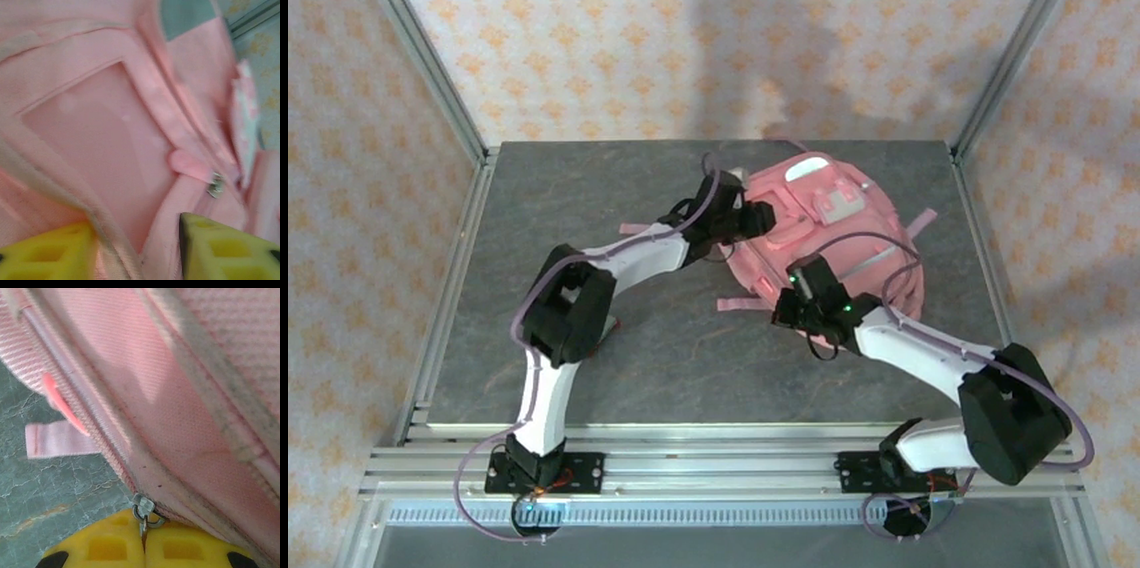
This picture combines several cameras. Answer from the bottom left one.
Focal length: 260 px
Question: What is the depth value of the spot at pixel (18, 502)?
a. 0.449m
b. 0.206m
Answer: b. 0.206m

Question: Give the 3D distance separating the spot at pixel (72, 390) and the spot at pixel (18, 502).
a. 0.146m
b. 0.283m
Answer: a. 0.146m

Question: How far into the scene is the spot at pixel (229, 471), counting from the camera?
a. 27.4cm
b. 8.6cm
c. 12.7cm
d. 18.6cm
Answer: b. 8.6cm

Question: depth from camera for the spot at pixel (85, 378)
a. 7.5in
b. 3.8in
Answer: b. 3.8in

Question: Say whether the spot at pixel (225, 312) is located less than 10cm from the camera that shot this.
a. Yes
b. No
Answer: a. Yes

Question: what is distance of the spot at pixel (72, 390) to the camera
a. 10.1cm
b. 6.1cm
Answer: a. 10.1cm

